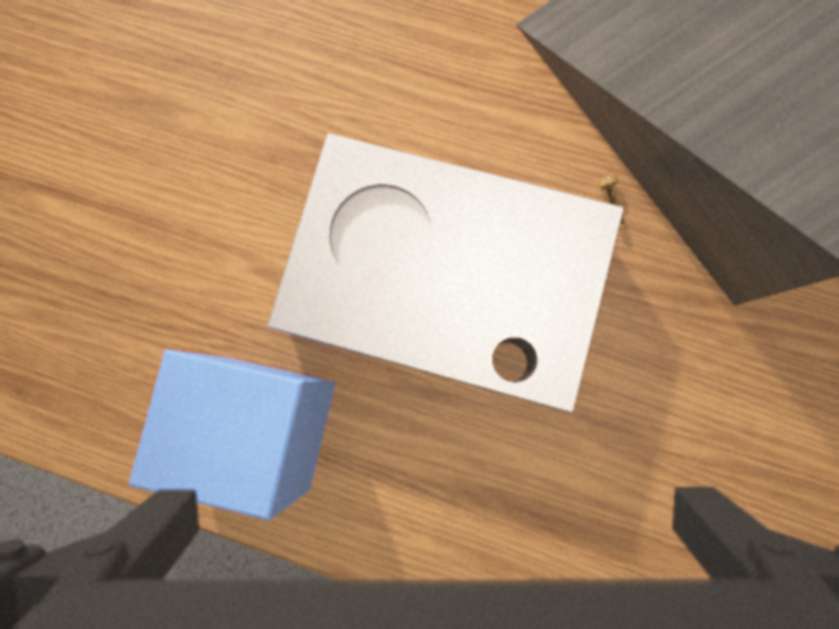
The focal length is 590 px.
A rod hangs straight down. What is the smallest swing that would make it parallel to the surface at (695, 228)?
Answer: 0°
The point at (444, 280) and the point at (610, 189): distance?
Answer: 103 millimeters
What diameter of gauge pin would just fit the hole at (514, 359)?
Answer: 20 millimeters
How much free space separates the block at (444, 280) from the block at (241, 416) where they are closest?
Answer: 17 millimeters
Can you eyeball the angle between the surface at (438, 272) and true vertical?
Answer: 90°
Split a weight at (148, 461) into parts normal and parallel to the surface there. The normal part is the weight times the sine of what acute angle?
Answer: 90°
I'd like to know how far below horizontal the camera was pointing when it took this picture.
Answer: 82°
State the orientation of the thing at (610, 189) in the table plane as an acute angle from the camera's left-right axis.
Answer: 76°
